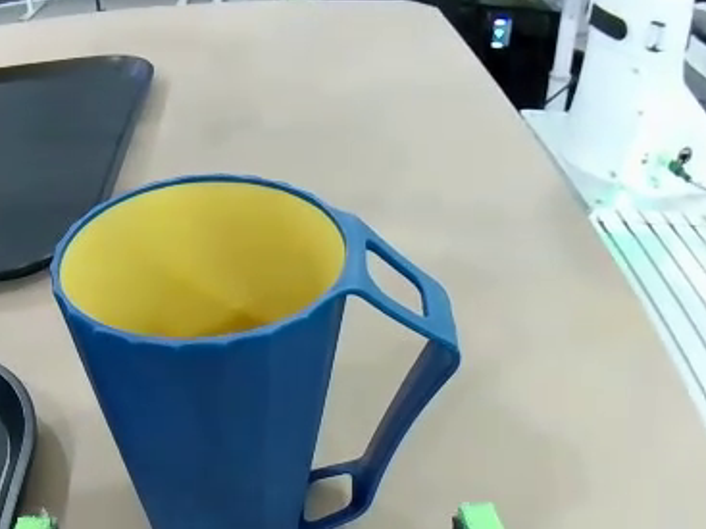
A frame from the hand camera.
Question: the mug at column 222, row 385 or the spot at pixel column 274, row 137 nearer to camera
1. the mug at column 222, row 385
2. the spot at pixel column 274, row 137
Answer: 1.

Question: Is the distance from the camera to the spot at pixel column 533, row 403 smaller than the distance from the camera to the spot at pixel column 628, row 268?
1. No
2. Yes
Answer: 2.

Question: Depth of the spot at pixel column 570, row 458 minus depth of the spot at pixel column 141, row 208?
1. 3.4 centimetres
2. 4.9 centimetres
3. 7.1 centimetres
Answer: 3.

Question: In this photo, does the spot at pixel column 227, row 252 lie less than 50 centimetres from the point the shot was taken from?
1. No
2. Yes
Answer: 2.

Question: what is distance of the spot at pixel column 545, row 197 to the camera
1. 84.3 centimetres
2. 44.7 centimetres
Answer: 2.

